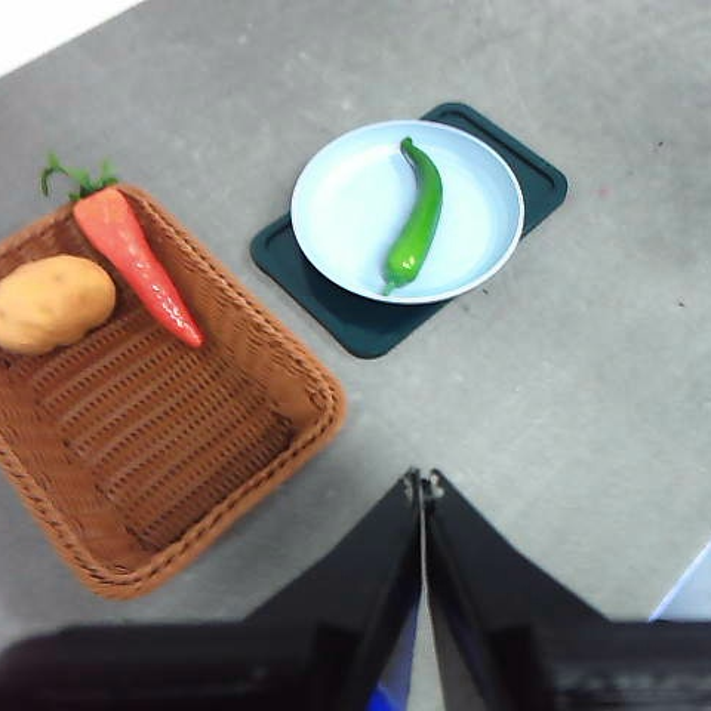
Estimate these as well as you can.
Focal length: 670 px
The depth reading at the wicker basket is 0.492 meters.
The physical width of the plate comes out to 0.206 meters.
